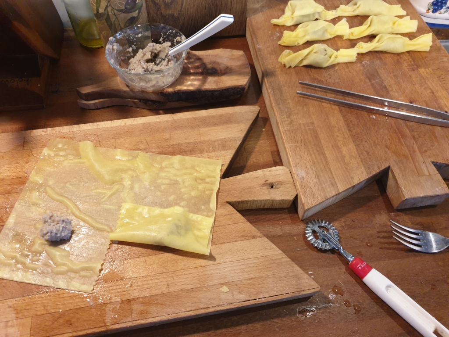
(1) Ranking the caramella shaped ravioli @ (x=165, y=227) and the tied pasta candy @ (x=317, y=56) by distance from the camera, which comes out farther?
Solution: tied pasta candy
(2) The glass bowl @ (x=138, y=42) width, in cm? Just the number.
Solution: 10.0
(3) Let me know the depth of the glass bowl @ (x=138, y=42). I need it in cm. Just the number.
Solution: 55.0
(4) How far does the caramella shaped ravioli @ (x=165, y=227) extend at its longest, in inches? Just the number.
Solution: 3.7
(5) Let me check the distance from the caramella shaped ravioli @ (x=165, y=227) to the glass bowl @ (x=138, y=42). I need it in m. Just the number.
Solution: 0.261
